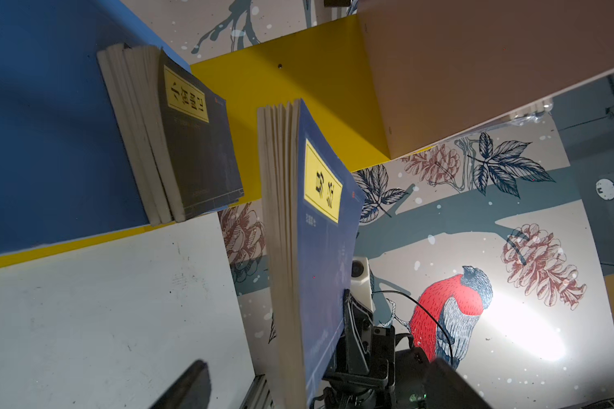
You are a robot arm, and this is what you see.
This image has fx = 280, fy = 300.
Query: Looking at this photo, which direction (right or left) should the gripper shift to line up with the yellow label at pixel (186, 99)?
Result: Left
Query: Relative to the yellow label at pixel (186, 99), is the cover at pixel (330, 196) on the left or the right in the image?
Result: Right
Query: Benchmarked against the cover at pixel (330, 196), is the yellow label at pixel (186, 99) farther or closer from the viewer's standpoint?
Result: Farther
Query: Should the gripper move down or up in the image to line up with the cover at pixel (330, 196)?
Result: Up
Query: From the yellow label at pixel (186, 99), is the cover at pixel (330, 196) down or up in the frame?
Result: Down
